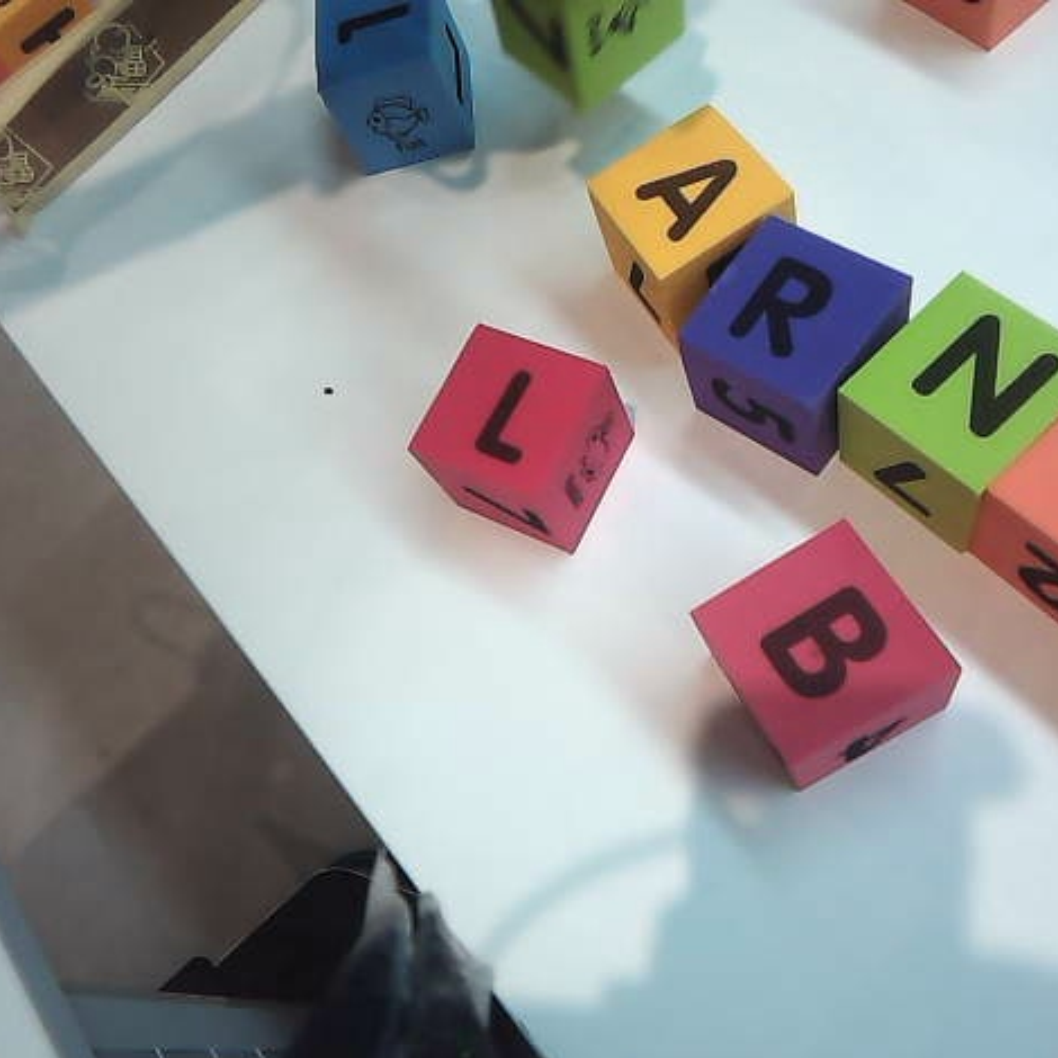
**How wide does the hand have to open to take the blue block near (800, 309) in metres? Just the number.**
0.051

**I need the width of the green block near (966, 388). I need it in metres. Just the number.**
0.066

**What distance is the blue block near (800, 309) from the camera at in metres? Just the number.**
0.310

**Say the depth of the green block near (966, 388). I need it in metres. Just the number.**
0.287

